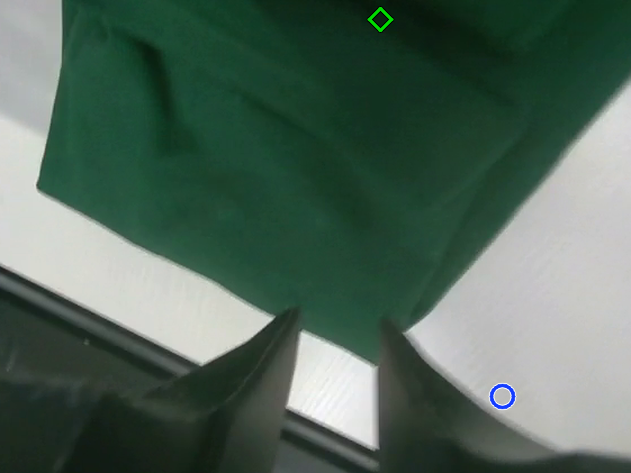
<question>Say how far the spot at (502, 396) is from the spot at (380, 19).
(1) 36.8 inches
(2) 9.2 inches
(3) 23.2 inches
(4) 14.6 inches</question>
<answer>(2)</answer>
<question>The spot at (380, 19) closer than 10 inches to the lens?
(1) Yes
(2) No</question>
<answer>(1)</answer>
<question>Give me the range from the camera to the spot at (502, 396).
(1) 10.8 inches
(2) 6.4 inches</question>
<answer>(1)</answer>
